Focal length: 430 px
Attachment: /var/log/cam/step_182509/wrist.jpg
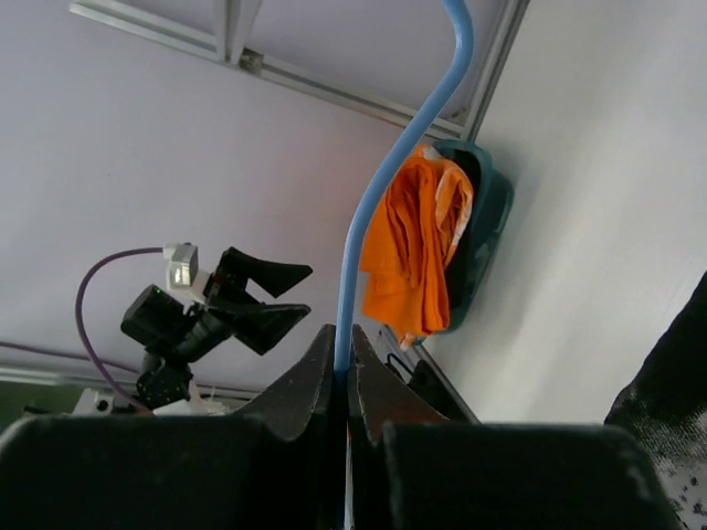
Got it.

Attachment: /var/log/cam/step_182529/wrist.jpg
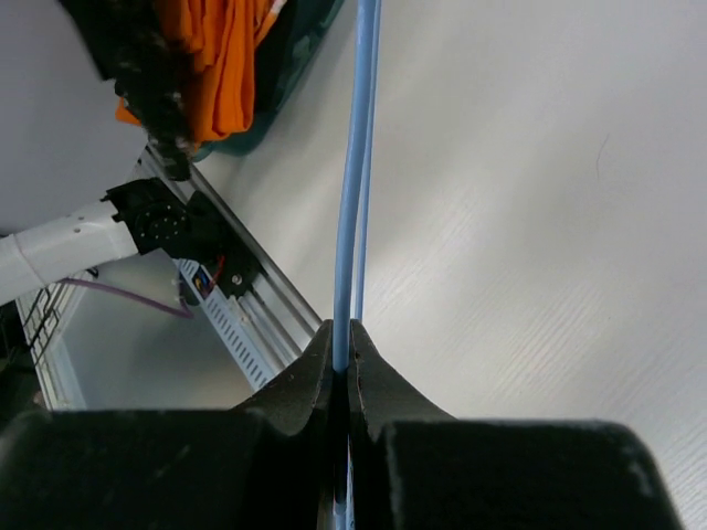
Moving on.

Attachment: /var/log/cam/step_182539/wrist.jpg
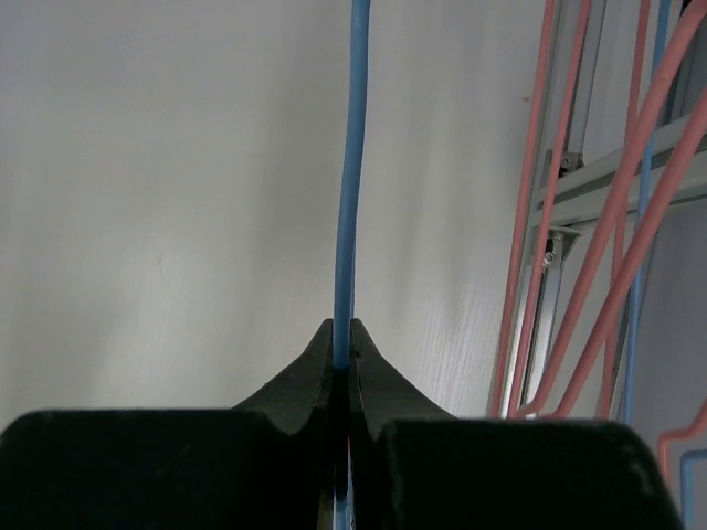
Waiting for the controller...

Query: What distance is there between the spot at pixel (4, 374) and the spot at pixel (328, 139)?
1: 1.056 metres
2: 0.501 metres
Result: 2
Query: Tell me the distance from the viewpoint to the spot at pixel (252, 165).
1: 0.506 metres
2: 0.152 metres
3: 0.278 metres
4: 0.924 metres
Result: 1
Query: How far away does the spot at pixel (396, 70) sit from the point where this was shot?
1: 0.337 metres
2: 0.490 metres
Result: 2
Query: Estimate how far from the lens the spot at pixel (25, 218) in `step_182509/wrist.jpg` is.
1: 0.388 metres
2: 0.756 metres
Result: 2
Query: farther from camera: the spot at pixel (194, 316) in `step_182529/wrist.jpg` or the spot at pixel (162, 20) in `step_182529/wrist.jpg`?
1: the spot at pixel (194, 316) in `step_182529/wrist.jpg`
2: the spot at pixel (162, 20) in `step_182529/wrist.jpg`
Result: 1
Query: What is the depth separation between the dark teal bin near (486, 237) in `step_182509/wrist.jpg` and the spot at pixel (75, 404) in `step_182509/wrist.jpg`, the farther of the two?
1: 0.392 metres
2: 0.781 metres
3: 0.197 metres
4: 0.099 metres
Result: 3
